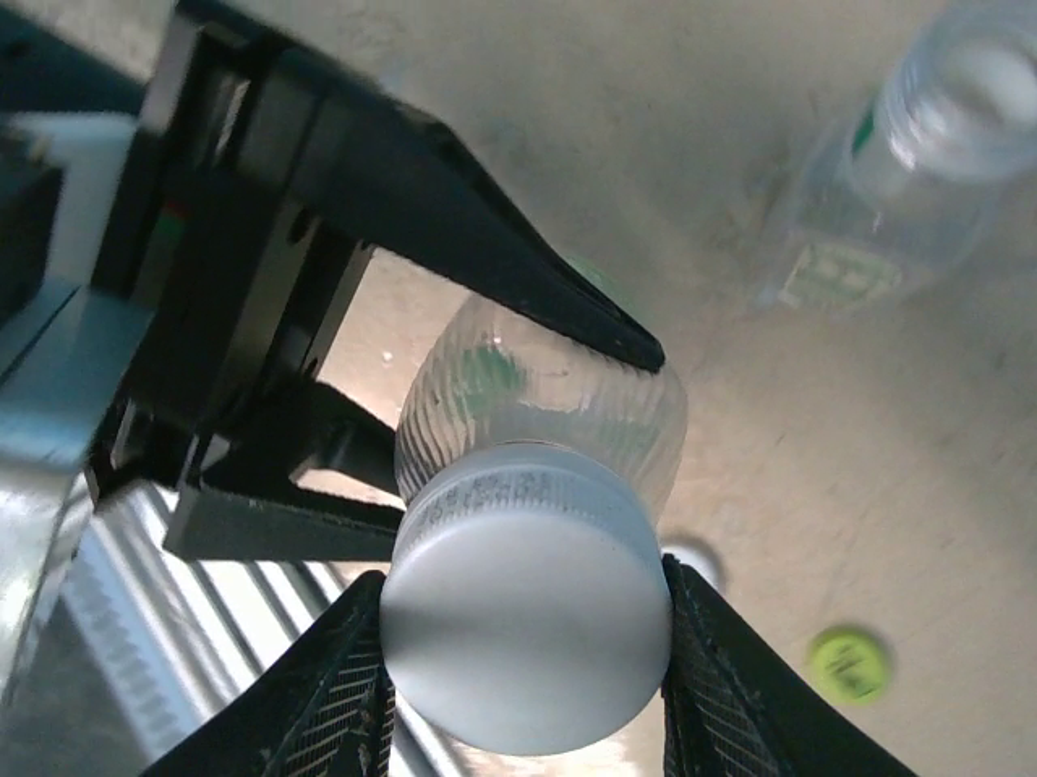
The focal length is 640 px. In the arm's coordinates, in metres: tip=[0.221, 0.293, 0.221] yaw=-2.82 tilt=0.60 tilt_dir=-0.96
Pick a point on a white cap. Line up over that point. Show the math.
White cap: at (527, 598)
Going straight down, the gripper lands at: (528, 600)
Offset right in the image ≈ 0.004 m
Offset up in the image ≈ 0.005 m
Image right, in the arm's axes = (cos(yaw), sin(yaw)) = (cos(-2.82), sin(-2.82)) = (-0.949, -0.316)
Image up, in the arm's axes = (-sin(yaw), cos(yaw)) = (0.316, -0.949)
Move = offset right × image right + offset up × image up = 0.004 × (-0.949, -0.316) + 0.005 × (0.316, -0.949) = (-0.002, -0.006) m
Target = tip + move = (0.221, 0.293) + (-0.002, -0.006) = (0.219, 0.287) m
Length of the move = √((-0.002)² + (-0.006)²) = 0.006 m
Lined up before the move (within 0.02 m)? 0.006 < 0.02, so yes
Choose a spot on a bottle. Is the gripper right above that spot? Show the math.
Bottle: at (891, 203)
Going straight down, the gripper lands at: (528, 600)
Offset right in the image ≈ 0.088 m
Offset up in the image ≈ 0.091 m
Image right, in the arm's axes = (cos(yaw), sin(yaw)) = (cos(-2.82), sin(-2.82)) = (-0.949, -0.316)
Image up, in the arm's axes = (-sin(yaw), cos(yaw)) = (0.316, -0.949)
Move = offset right × image right + offset up × image up = 0.088 × (-0.949, -0.316) + 0.091 × (0.316, -0.949) = (-0.055, -0.114) m
Target = tip + move = (0.221, 0.293) + (-0.055, -0.114) = (0.166, 0.179) m
Length of the move = √((-0.055)² + (-0.114)²) = 0.127 m
Lined up (within 0.02 m)? 0.127 ≥ 0.02, so no
